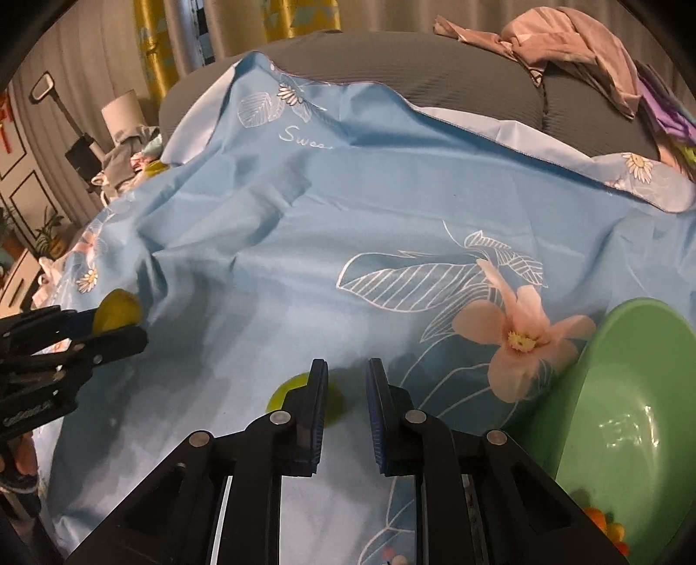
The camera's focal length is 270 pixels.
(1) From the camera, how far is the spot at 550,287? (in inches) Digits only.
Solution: 6.8
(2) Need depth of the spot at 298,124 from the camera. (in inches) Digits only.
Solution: 14.2
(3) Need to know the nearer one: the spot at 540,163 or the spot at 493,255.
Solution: spot at 493,255
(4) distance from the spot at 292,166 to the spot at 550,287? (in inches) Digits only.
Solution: 12.1
